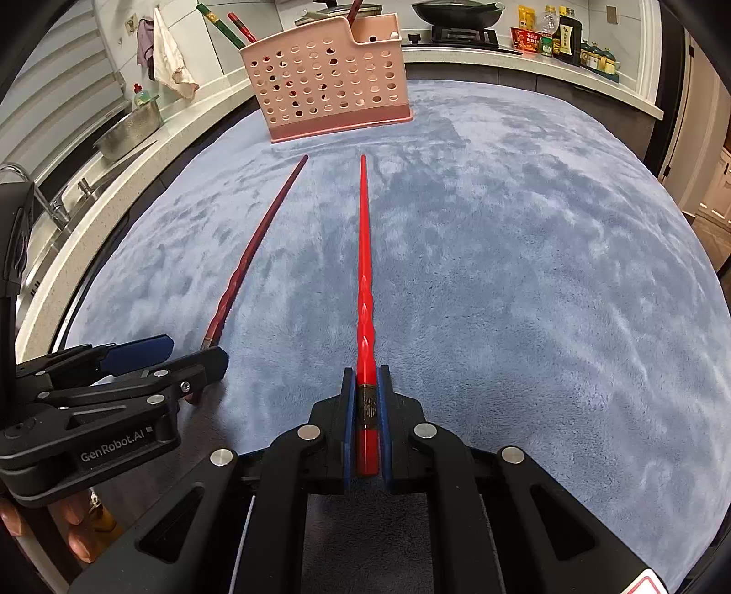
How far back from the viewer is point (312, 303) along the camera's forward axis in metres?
0.15

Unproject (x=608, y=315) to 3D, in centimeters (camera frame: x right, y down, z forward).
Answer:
(13.0, 0.5, 11.2)

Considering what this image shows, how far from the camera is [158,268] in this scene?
200 mm

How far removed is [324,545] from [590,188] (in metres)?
0.29

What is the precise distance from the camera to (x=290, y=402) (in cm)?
12.5

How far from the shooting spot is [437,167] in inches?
7.93

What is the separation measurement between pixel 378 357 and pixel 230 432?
0.08 metres

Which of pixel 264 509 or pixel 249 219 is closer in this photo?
pixel 264 509

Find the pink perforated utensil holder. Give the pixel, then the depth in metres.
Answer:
(324, 86), 0.248 metres

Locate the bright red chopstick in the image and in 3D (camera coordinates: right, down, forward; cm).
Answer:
[364, 275], at (-0.2, -1.7, 15.3)

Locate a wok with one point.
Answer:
[458,14]

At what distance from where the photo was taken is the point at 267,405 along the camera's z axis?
0.12m

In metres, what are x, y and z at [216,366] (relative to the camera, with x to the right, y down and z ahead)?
(-0.080, 0.031, 0.133)

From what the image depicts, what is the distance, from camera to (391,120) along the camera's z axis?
27.6 cm

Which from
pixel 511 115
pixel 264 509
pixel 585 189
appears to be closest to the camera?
pixel 264 509

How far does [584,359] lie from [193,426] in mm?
204

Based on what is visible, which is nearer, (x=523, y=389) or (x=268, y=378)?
(x=523, y=389)

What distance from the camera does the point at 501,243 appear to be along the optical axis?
0.495ft

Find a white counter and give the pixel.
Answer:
(115, 164)

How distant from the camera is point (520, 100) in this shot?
29.6 cm

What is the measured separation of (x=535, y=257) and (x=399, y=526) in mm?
153
